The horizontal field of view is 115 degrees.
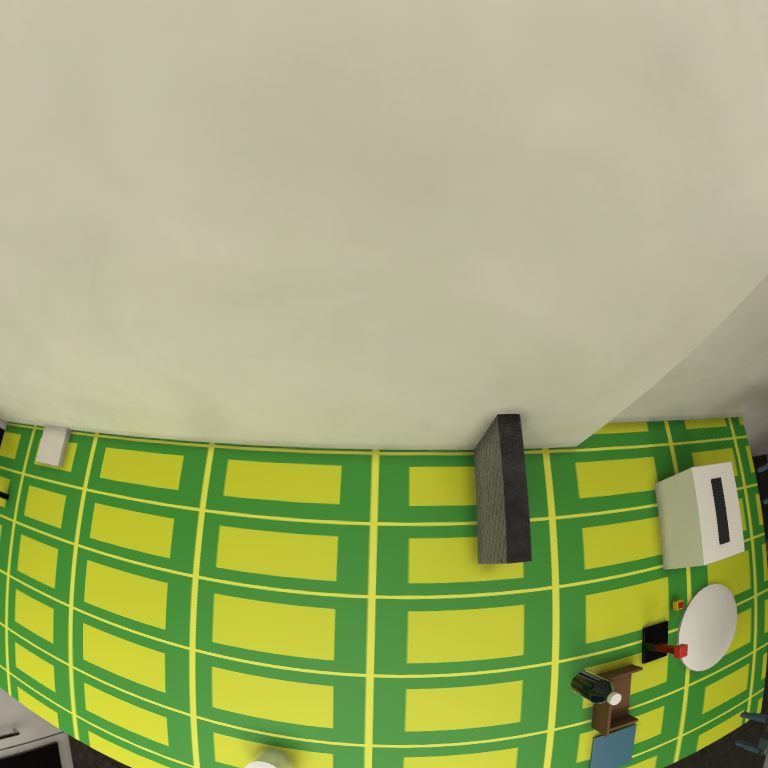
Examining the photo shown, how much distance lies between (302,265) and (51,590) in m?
1.310

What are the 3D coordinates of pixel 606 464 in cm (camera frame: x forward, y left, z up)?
(94.4, -63.3, -22.9)

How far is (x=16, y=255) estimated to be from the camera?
0.322 m

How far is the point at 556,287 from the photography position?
408 millimetres

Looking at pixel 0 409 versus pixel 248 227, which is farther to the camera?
pixel 0 409

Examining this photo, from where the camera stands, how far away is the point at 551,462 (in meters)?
0.955

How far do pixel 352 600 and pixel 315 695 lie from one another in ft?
0.905

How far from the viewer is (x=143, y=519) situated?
2.926ft

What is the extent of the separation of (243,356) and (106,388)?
419 millimetres

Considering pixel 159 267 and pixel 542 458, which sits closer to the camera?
pixel 159 267

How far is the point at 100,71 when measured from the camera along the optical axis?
6.53 inches

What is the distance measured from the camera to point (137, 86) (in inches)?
7.43

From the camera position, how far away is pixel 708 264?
1.092ft

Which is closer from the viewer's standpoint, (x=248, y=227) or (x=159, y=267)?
(x=248, y=227)

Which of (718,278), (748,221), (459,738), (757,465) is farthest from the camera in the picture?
(757,465)

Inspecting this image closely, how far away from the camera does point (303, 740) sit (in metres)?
0.635

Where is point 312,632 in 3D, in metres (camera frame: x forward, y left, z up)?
(0.775, 0.172, -0.599)

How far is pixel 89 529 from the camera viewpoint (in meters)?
0.866

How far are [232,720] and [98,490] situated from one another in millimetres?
777

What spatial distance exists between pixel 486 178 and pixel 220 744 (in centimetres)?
127.0

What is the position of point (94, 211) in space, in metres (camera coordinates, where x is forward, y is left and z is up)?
(0.293, 0.306, 0.183)

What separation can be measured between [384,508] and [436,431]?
24.2 cm

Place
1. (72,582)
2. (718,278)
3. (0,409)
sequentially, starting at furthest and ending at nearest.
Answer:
(0,409) → (72,582) → (718,278)
